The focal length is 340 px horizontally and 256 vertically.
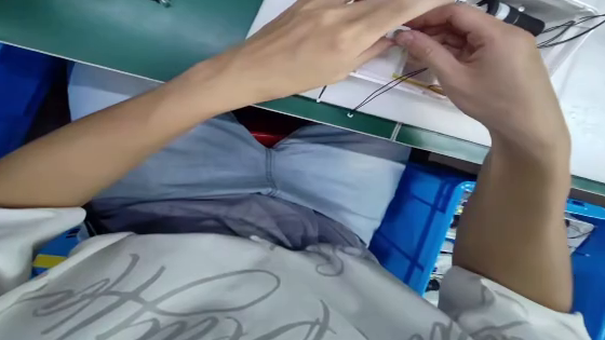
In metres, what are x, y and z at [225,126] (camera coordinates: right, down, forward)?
(-0.110, -0.080, 0.482)

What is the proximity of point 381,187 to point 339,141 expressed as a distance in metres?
0.114

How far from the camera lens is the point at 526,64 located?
0.641 ft

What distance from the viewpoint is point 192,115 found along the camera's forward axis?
0.223 meters

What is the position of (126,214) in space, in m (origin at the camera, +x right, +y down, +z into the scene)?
(-0.195, 0.063, 0.403)

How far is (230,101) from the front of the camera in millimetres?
217

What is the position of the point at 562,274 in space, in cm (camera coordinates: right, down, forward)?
(19.7, 9.8, 31.6)

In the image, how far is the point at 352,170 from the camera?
0.557 metres

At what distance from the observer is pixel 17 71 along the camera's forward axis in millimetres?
380

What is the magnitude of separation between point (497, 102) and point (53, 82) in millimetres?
598

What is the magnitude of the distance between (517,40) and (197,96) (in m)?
0.204

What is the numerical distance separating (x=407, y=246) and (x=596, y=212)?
0.346 metres

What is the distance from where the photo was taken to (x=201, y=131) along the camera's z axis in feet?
1.485

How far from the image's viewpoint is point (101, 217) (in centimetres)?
41.2

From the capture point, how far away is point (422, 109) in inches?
12.79

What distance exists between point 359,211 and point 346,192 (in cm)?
3.7

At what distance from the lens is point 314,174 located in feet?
1.713
